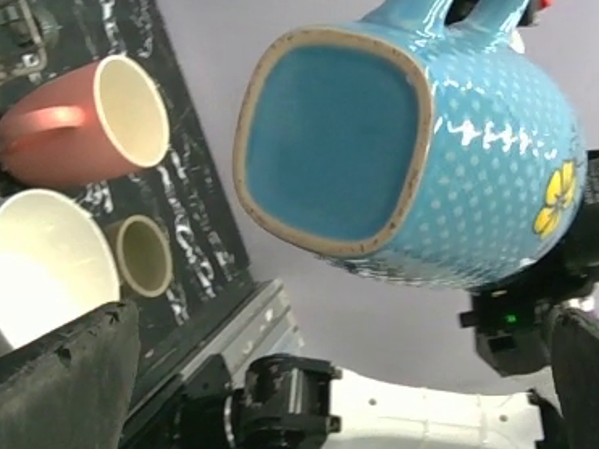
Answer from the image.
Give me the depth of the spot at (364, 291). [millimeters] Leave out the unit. 867
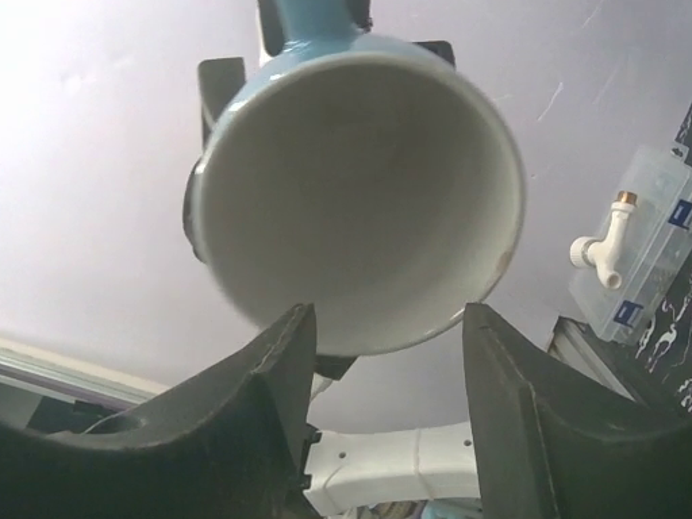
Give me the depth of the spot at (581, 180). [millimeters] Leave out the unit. 744
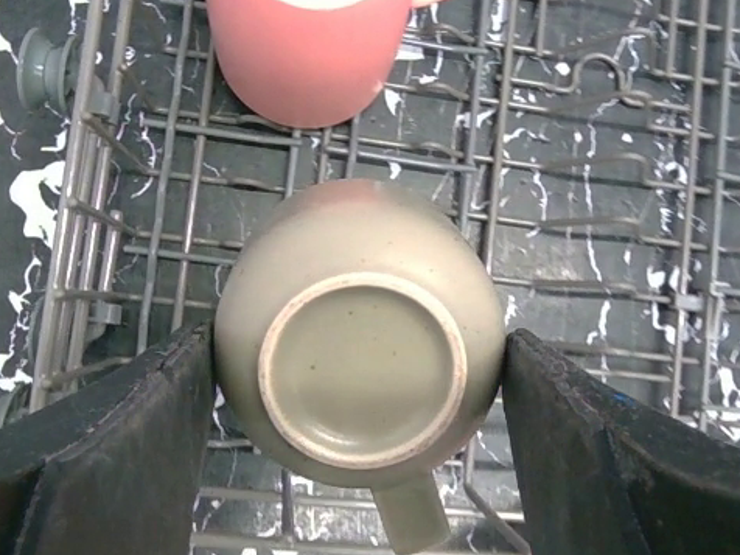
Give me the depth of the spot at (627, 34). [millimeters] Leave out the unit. 344
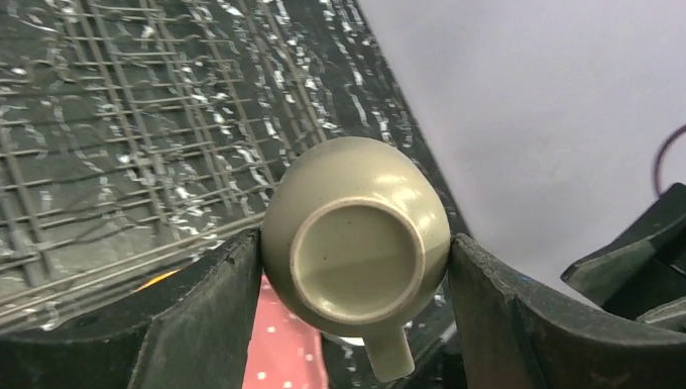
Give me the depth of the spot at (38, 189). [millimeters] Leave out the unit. 388
